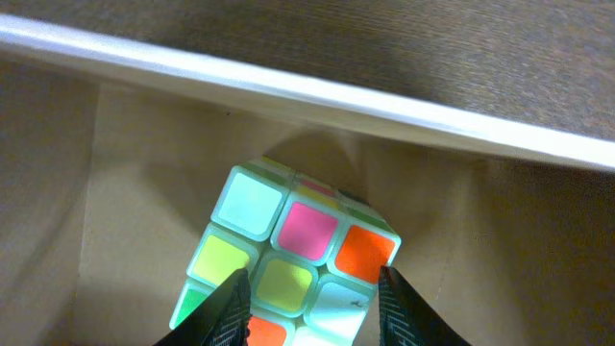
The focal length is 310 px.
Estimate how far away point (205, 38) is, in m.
0.15
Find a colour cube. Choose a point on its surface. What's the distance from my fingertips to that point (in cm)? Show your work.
Where the fingertips would meet: pixel (304, 286), depth ≈ 9.5 cm
Colour cube: pixel (293, 230), depth ≈ 11.0 cm
Ahead = object depth - fingertip depth = 11.0 - 9.5 = 1.5 cm
Right of the fingertips ≈ -0.4 cm
Down from the fingertips ≈ -1.4 cm
Distance = sqrt(ahead^2 + right^2 + down^2) = sqrt(1.5^2 + (-0.4)^2 + (-1.4)^2) = 2.1 cm
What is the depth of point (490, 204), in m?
0.15
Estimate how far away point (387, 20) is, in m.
0.14
